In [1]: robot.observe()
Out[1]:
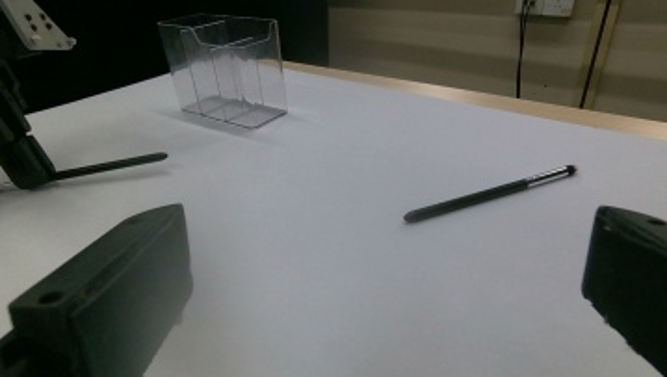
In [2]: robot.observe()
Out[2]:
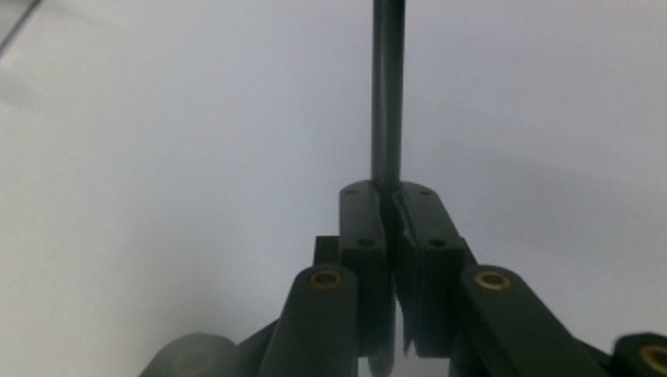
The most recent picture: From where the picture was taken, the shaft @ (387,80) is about 8.2 centimeters away.
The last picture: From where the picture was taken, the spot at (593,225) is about 14.2 centimeters away.
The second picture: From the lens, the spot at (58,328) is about 17.2 centimeters away.
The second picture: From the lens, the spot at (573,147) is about 15.3 centimeters away.
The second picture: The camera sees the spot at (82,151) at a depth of 20.2 centimeters.
